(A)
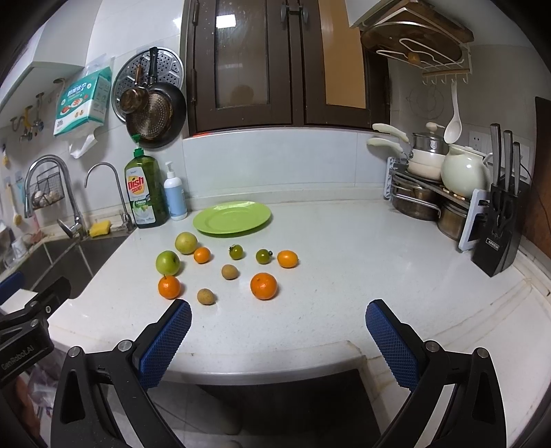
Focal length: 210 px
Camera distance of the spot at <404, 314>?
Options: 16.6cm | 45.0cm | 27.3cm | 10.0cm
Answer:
27.3cm
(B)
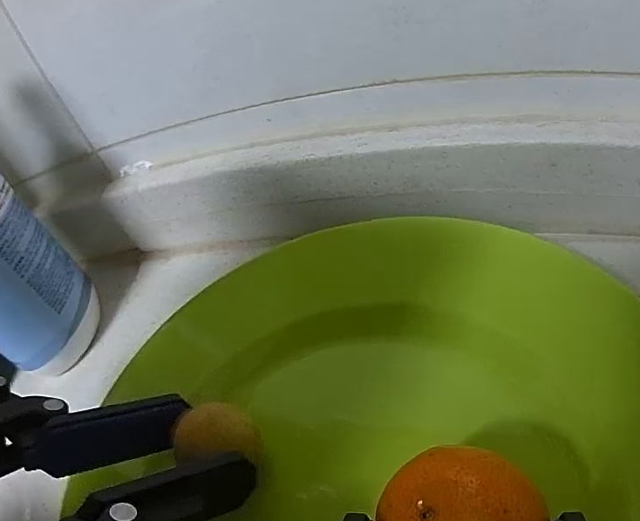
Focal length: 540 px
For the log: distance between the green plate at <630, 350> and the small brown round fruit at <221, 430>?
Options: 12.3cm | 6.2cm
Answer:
12.3cm
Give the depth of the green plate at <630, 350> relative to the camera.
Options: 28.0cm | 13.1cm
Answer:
13.1cm
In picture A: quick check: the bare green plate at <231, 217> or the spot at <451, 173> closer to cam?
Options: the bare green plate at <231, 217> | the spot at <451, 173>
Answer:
the spot at <451, 173>
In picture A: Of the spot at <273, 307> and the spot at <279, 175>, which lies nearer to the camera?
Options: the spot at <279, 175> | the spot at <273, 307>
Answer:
the spot at <273, 307>
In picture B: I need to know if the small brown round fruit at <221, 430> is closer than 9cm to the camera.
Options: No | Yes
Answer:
No
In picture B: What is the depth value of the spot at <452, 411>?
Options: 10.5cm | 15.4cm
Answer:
15.4cm
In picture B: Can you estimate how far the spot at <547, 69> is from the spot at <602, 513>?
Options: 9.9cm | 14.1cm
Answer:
14.1cm
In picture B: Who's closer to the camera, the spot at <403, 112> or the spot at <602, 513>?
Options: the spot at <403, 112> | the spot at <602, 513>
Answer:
the spot at <602, 513>
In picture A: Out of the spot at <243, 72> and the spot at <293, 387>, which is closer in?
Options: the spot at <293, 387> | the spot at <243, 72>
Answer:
the spot at <293, 387>
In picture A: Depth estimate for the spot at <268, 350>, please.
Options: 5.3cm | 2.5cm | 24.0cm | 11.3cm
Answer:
24.0cm
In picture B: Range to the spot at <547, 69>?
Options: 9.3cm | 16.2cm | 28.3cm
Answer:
16.2cm
